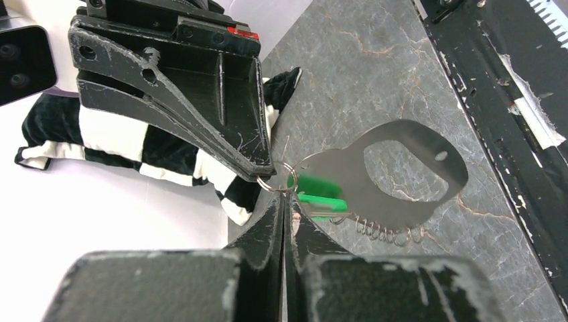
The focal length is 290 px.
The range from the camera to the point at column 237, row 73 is 0.184m.
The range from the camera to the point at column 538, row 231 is 0.305m.
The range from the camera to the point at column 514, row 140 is 0.339m.
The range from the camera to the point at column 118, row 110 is 0.172m.
